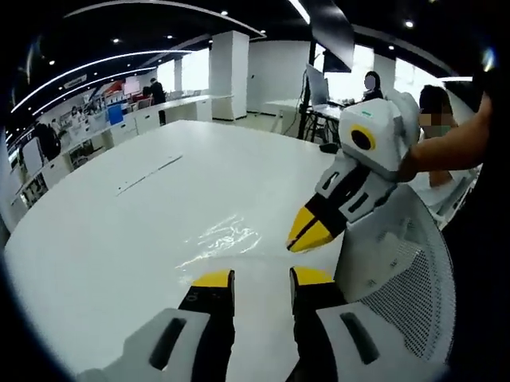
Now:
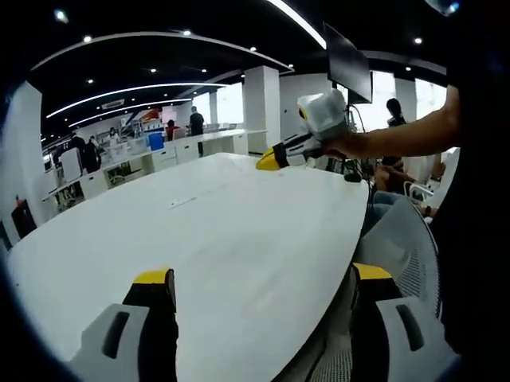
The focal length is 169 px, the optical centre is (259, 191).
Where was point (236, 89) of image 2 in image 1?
[202, 55]
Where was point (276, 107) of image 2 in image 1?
[244, 73]
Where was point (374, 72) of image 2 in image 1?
[355, 46]
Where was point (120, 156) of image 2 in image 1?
[80, 136]
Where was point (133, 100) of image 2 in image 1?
[95, 74]
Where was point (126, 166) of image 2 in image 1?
[88, 145]
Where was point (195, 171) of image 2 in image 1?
[153, 142]
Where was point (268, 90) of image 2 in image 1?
[236, 55]
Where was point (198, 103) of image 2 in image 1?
[162, 70]
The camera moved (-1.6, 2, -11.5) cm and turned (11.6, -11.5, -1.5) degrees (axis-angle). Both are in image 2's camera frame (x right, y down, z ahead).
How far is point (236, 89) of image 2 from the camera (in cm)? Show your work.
Same point in image 1: (202, 55)
Lens distortion: too large to triangulate
Depth ~ 507.2 cm
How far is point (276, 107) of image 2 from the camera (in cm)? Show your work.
Same point in image 1: (244, 73)
Lens distortion: too large to triangulate
Depth ~ 431.7 cm
